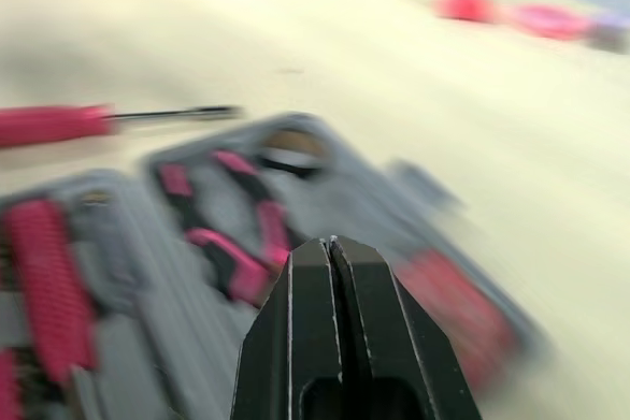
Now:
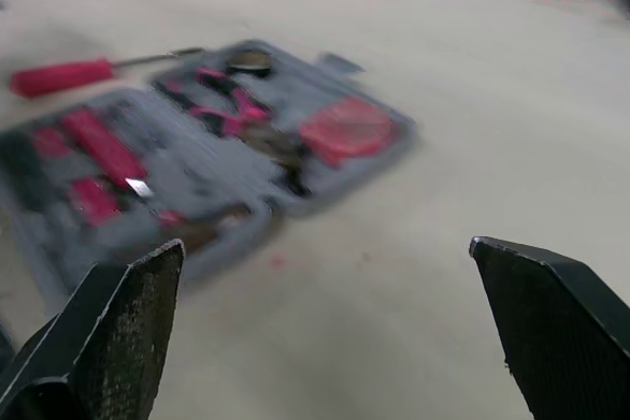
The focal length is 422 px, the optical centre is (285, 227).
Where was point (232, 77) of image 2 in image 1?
[262, 176]
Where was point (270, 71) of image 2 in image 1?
[318, 171]
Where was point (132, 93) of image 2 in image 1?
[116, 184]
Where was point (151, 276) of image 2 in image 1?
on the gripper
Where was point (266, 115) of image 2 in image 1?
hidden
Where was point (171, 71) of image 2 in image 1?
[179, 149]
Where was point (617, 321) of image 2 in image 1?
on the gripper
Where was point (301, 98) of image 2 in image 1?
[360, 230]
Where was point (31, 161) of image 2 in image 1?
out of view
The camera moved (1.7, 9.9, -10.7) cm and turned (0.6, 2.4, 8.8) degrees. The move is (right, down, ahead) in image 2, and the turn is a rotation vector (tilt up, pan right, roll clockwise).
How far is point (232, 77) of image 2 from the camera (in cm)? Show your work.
In image 1: (262, 176)
Lens distortion: small
Corrected for the turn = (262, 176) rotated by (-0.6, -2.4, -8.8) degrees = (237, 186)
Parallax in y = 186 - 77 = 109 px
Pixels from centre = 186 - 227 = -41 px
Depth = (focal length * move down - pixels from centre * move ahead) / parallax = (422 * 9.9 - (-41) * (-10.7)) / 109 = (4177.8 - 438.7) / 109 = 3739.1 / 109 = 34.3 cm
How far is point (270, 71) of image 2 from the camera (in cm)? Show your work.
In image 1: (318, 171)
Lens distortion: small
Corrected for the turn = (318, 171) rotated by (-0.6, -2.4, -8.8) degrees = (292, 173)
Parallax in y = 173 - 71 = 102 px
Pixels from centre = 173 - 227 = -54 px
Depth = (focal length * move down - pixels from centre * move ahead) / parallax = (422 * 9.9 - (-54) * (-10.7)) / 102 = (4177.8 - 577.8) / 102 = 3600 / 102 = 35.3 cm
